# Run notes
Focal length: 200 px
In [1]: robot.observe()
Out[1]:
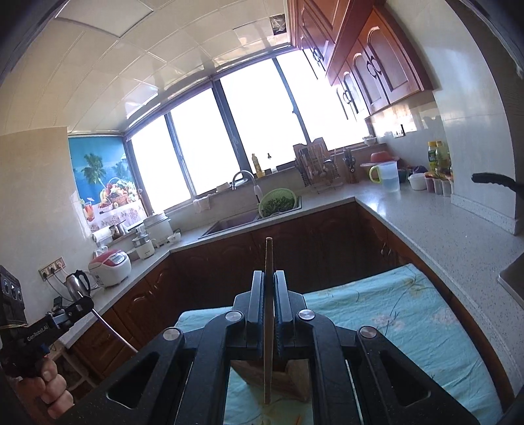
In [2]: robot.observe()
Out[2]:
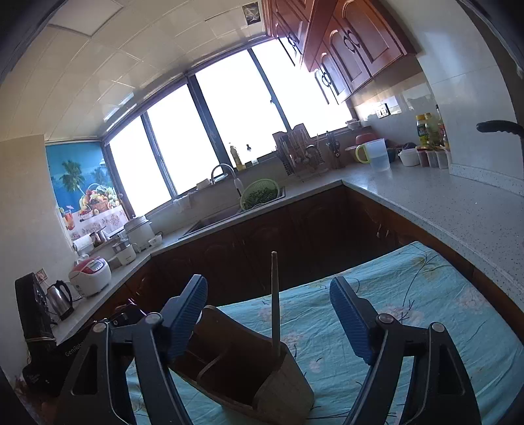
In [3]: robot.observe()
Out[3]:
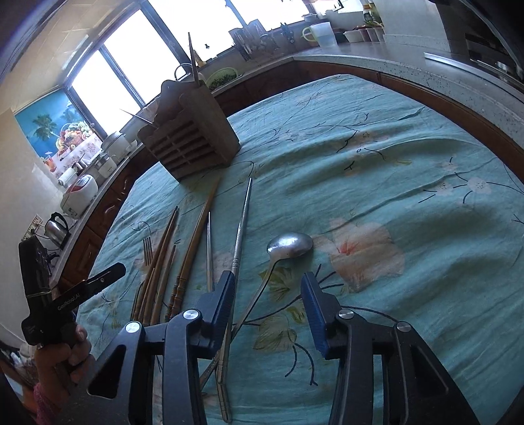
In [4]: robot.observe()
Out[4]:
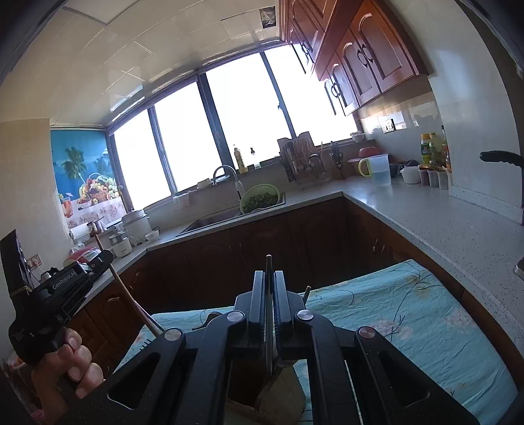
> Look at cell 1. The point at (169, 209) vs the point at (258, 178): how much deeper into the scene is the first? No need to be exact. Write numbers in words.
thirty-four centimetres
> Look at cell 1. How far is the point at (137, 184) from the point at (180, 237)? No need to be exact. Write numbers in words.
one hundred five centimetres
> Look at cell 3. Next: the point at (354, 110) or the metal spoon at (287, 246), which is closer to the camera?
the metal spoon at (287, 246)
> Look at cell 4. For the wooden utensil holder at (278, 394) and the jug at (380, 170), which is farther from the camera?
the jug
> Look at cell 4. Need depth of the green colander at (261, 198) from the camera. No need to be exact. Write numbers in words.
one hundred forty-four centimetres
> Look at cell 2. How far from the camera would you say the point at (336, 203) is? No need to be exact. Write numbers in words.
one hundred twelve centimetres
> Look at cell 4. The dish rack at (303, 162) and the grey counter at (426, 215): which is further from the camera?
the dish rack
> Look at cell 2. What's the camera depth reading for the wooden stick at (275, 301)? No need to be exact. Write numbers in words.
fourteen centimetres
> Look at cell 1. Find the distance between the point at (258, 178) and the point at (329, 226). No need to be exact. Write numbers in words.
eighty-two centimetres
